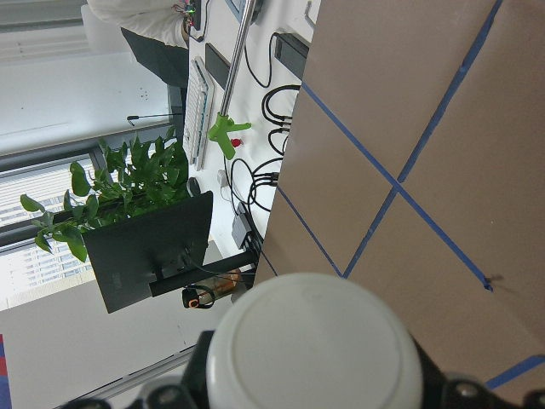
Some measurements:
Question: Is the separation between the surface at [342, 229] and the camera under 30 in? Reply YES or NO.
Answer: YES

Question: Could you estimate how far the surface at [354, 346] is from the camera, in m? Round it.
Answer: 0.12 m

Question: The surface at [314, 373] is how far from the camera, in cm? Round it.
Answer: 11 cm

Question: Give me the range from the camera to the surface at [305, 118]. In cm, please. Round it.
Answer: 65 cm

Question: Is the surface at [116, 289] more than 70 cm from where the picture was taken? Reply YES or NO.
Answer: YES

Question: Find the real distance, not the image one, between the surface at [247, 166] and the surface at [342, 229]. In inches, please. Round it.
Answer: 20 in

